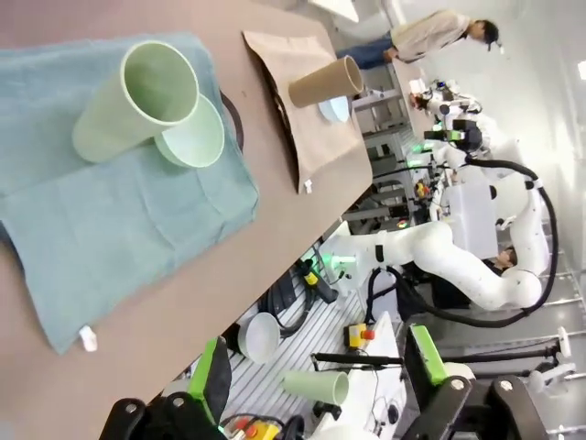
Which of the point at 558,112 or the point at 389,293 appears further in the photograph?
the point at 558,112

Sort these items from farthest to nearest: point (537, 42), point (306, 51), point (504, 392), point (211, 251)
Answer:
point (537, 42)
point (306, 51)
point (211, 251)
point (504, 392)

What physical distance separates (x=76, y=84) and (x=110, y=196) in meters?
0.155

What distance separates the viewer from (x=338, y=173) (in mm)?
922

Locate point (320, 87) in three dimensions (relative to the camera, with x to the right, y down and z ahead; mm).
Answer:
(62, -303, 690)

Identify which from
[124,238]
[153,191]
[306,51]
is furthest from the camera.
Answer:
[306,51]

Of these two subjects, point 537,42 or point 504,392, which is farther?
point 537,42

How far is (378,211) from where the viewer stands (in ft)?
9.003

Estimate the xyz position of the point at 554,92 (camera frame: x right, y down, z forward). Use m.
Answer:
(3.474, -1.766, 3.181)

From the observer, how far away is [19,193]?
27.0 centimetres

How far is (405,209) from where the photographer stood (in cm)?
254.1

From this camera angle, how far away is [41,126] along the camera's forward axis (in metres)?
0.296

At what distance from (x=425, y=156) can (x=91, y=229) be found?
8.644 feet

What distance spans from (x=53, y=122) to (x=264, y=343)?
1.964ft

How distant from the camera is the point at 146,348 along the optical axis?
388 millimetres

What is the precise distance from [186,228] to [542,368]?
1.371m

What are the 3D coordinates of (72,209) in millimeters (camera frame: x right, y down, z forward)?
(-253, -18, 326)

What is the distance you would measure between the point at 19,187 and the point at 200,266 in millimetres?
284

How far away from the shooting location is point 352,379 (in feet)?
3.337

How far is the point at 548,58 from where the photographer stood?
3.021 meters

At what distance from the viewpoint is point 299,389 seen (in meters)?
0.803

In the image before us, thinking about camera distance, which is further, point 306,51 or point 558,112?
point 558,112

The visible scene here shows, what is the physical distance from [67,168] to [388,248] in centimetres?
89.9
